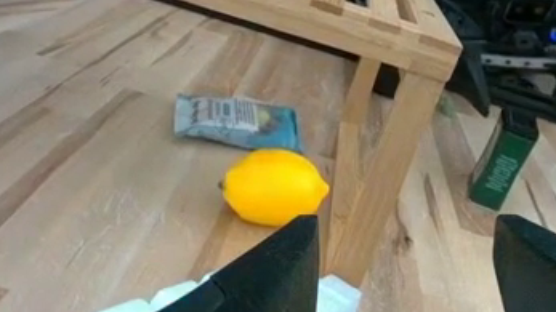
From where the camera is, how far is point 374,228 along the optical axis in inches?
10.81

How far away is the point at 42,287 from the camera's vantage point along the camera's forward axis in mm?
264

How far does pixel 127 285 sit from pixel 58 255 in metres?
0.040

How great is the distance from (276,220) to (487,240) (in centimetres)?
18.2

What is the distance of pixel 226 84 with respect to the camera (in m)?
0.526

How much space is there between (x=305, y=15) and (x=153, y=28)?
410 mm

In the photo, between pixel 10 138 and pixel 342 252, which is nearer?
pixel 342 252

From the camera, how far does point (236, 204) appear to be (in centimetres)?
33.5

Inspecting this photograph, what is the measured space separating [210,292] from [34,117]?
0.366m

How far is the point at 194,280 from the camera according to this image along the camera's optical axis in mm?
292

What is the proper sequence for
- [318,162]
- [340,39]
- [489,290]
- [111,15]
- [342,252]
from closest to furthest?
[340,39] → [342,252] → [489,290] → [318,162] → [111,15]

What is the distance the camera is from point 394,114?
0.245m

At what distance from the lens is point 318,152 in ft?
1.478

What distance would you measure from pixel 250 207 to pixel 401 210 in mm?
140

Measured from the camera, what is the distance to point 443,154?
1.730ft

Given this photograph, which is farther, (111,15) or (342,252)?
(111,15)

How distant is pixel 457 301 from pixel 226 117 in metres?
0.224

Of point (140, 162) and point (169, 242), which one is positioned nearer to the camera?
point (169, 242)

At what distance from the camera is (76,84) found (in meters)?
0.452

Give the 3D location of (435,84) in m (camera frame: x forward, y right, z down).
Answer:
(0.235, 0.074, -0.034)

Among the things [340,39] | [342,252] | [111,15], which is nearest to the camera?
[340,39]

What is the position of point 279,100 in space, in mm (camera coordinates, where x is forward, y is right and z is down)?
(528, 3, -57)

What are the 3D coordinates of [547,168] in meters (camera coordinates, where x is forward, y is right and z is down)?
(0.565, 0.312, 0.015)
